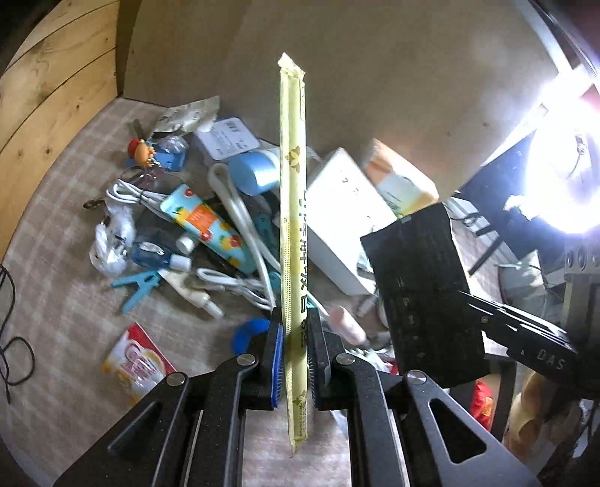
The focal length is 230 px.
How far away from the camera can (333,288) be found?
0.248 metres

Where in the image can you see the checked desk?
(66, 307)

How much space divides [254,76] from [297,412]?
0.323 m

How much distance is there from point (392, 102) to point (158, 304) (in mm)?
329

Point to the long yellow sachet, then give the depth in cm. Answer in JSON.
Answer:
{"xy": [293, 240], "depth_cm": 9.5}

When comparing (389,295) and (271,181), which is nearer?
(389,295)

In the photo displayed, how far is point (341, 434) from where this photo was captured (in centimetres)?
19.1

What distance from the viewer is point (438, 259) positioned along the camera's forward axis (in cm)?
13.5

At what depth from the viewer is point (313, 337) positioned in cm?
8.9

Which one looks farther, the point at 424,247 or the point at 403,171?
the point at 403,171

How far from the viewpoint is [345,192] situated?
0.224m

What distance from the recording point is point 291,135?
93 millimetres

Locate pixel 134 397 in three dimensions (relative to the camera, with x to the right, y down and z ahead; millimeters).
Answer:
(-143, 126, 136)

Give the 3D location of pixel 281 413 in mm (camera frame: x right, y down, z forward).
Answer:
(-14, 151, 182)

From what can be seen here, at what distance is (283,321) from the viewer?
0.099 meters

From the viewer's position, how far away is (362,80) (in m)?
0.202

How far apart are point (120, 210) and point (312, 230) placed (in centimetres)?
17.8

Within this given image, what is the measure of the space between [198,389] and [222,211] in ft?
0.569
